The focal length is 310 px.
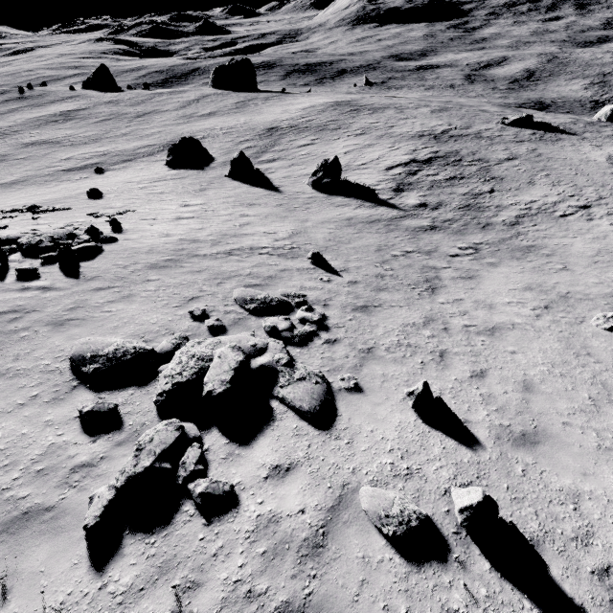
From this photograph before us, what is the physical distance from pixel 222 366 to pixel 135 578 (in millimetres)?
3817

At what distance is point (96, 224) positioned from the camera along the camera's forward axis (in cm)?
1730

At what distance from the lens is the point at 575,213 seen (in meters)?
19.5

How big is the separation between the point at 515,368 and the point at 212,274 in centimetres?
1082

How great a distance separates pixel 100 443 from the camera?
228 inches

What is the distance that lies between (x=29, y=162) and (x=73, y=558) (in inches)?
2214

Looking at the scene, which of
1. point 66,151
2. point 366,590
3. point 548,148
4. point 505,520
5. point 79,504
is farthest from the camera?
point 66,151

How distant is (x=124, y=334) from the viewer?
8.66 m

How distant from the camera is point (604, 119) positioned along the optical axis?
4275 centimetres

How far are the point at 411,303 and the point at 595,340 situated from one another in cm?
579

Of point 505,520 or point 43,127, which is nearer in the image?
point 505,520

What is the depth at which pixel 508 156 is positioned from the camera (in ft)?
92.5

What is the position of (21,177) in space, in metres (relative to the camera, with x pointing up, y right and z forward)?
(15.39, -34.05, 36.62)

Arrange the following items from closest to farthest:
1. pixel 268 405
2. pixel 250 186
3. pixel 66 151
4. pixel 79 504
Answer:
1. pixel 79 504
2. pixel 268 405
3. pixel 250 186
4. pixel 66 151

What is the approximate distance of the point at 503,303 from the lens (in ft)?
39.1

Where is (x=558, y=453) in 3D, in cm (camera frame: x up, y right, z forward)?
(-309, 530, 644)

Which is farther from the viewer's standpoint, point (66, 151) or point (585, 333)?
point (66, 151)

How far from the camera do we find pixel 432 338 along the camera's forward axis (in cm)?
970

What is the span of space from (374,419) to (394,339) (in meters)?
3.32

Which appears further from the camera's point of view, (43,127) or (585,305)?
(43,127)

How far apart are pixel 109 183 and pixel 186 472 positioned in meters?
34.3

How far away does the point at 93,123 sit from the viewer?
59281mm

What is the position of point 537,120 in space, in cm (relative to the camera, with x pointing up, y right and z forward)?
(2329, 2891, 3831)
